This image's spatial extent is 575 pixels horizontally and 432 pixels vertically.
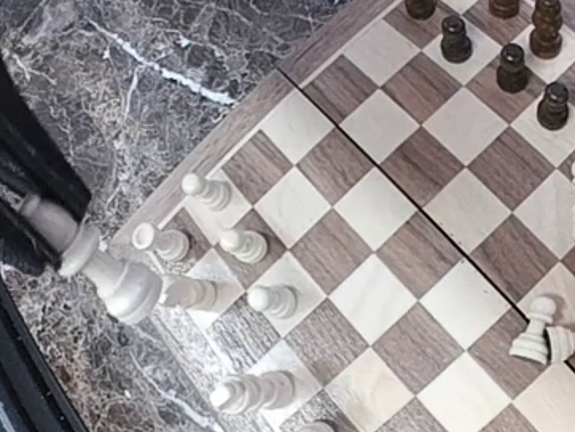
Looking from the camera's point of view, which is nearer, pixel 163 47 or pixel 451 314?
pixel 451 314

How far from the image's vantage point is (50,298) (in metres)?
0.349

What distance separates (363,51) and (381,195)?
0.262ft

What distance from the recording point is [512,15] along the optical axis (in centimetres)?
24.9

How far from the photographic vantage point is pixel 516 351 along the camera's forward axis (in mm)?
202

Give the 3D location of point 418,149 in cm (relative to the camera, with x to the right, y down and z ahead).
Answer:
(6.2, -3.2, 25.2)

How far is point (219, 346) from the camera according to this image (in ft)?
0.876

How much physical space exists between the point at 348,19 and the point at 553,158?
13.3 centimetres

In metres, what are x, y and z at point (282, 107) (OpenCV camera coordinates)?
(-0.003, -0.057, 0.286)

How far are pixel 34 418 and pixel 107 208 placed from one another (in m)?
0.154

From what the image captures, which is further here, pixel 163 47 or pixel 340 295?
pixel 163 47

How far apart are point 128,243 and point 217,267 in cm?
6.1

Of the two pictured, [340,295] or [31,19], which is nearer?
[340,295]

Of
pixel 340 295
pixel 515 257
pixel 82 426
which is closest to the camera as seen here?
pixel 515 257

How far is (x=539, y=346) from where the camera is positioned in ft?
0.650

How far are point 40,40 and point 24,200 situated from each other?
14.73 inches

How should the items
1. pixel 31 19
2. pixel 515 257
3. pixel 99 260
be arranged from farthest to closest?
pixel 31 19, pixel 515 257, pixel 99 260

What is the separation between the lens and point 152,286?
0.458 ft

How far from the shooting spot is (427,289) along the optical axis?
0.771 ft

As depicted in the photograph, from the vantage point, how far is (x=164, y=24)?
37.1 centimetres

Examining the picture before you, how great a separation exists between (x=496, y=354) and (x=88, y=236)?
0.566 feet

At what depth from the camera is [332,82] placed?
0.913 ft

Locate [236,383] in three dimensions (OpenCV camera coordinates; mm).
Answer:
(-21, 65, 207)
